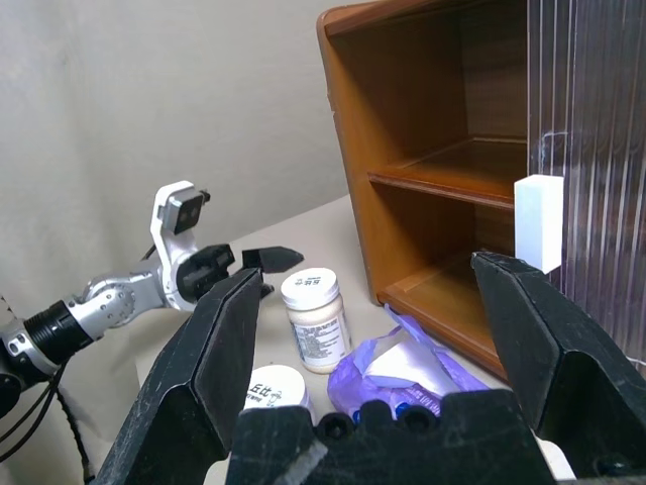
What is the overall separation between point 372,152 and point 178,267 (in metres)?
0.239

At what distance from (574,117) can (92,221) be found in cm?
85.9

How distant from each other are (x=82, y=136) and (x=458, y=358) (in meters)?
0.787

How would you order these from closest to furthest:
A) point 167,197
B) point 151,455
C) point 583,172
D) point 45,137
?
1. point 151,455
2. point 583,172
3. point 167,197
4. point 45,137

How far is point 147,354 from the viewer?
0.460m

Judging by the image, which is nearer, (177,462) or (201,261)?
(177,462)

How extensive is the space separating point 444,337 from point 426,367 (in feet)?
0.355

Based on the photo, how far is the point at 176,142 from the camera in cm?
84.7

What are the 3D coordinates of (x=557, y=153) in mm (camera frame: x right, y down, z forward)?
(147, -56, 238)

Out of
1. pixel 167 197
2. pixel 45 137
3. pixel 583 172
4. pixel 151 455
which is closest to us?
pixel 151 455

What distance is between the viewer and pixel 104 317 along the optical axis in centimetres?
38.4

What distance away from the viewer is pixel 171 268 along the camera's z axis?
1.249 ft

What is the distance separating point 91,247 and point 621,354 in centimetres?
93.2

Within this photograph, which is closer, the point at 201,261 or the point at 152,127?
the point at 201,261

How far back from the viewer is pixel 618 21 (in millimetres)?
193

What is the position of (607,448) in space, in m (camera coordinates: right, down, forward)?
(0.047, 0.033, 0.063)

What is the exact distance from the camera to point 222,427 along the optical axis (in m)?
0.074

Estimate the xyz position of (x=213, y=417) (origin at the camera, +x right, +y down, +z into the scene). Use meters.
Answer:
(-0.019, 0.032, 0.071)

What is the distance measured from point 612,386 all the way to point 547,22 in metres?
0.232

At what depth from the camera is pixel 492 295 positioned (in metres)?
0.099

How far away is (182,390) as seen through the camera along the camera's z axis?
0.216ft

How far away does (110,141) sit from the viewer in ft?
2.587

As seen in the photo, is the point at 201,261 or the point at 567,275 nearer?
the point at 567,275
